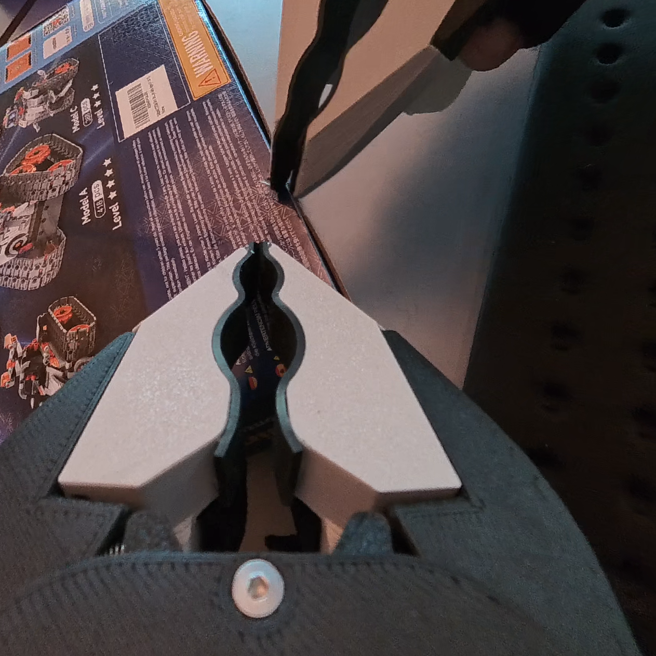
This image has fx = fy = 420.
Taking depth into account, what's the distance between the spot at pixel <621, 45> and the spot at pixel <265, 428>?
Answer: 21.6 cm.
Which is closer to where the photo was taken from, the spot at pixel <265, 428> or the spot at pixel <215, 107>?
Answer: The spot at pixel <265, 428>.
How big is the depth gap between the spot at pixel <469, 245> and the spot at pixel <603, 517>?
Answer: 5.7 cm.
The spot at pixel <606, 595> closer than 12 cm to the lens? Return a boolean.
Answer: True
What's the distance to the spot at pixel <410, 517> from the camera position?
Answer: 6.5 cm.
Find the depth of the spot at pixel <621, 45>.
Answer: 19.2 cm.
